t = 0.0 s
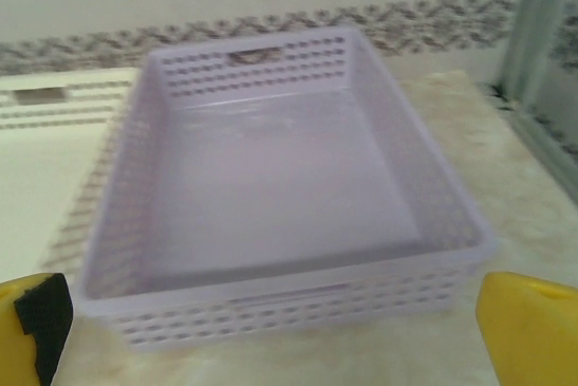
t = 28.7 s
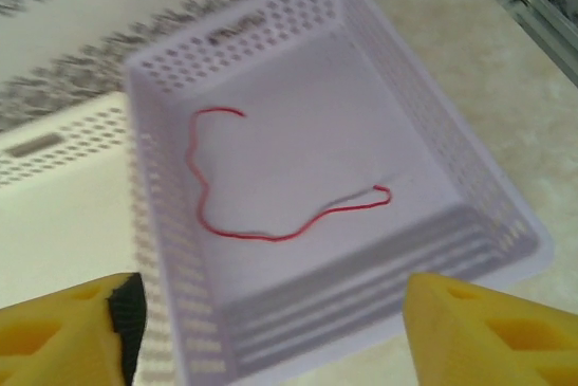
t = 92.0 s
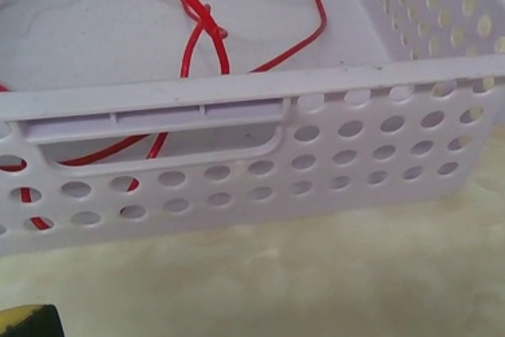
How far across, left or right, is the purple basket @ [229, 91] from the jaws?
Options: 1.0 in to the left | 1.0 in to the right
1.0 in to the left
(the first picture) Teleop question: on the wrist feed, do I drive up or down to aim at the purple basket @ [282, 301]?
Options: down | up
down
